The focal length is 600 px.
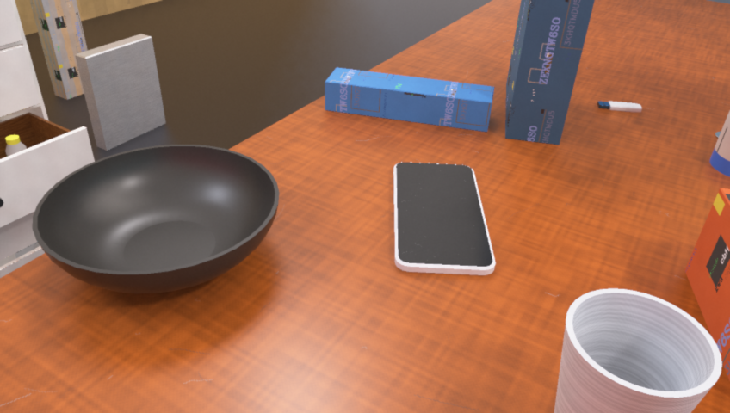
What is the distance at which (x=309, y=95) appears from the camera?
2.89m

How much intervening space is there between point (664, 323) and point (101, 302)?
348 mm

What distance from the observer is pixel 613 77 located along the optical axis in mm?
798

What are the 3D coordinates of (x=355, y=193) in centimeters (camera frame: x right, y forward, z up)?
(-0.8, 53.5, 1.2)

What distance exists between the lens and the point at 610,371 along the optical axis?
0.33 meters

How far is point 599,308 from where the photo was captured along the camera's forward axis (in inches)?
12.23

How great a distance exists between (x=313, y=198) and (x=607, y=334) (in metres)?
0.28

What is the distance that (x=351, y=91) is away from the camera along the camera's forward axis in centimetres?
65.8

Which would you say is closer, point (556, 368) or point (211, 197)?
point (556, 368)

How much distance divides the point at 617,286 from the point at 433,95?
11.39 inches

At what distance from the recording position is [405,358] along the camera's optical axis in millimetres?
375

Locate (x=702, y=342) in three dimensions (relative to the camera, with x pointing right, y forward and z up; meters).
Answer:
(0.161, 0.285, -0.065)

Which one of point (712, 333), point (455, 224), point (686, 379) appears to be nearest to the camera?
point (686, 379)

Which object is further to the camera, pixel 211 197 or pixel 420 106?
pixel 420 106

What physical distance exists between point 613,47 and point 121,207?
0.75 metres

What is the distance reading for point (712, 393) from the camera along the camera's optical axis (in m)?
0.36

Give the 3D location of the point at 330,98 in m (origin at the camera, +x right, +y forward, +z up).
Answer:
(-0.038, 0.668, 0.121)

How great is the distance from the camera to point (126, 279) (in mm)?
364

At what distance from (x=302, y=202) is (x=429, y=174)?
0.12 meters

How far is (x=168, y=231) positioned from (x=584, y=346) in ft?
1.04

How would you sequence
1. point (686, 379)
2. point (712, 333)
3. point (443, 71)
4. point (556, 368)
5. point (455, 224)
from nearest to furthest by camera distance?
point (686, 379), point (556, 368), point (712, 333), point (455, 224), point (443, 71)

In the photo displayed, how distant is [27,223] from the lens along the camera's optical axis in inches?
60.57

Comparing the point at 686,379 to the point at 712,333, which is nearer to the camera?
the point at 686,379
